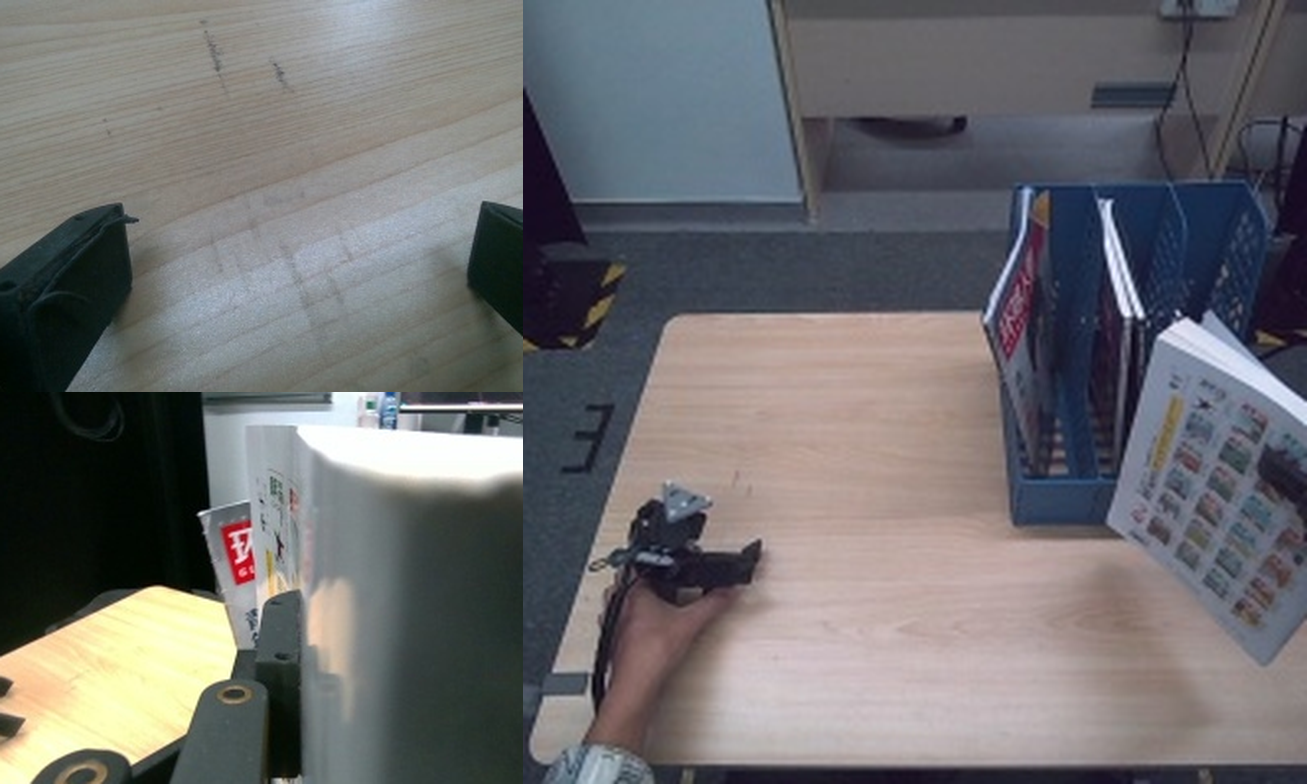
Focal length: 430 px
Query: Which is more close to camera, the spot at (170, 495) or the spot at (115, 739)?
Result: The spot at (115, 739).
Query: Which is more close to camera, the spot at (141, 487) or the spot at (172, 609)?
Result: The spot at (172, 609).
Query: Which is more close to camera, the spot at (146, 477) or the spot at (155, 605)?
Result: The spot at (155, 605).
Query: For the log: distance between the spot at (115, 739) and the spot at (170, 495)?
Result: Approx. 141 centimeters.
Query: Let me know the depth of the spot at (57, 477).
Result: Approx. 162 centimeters.
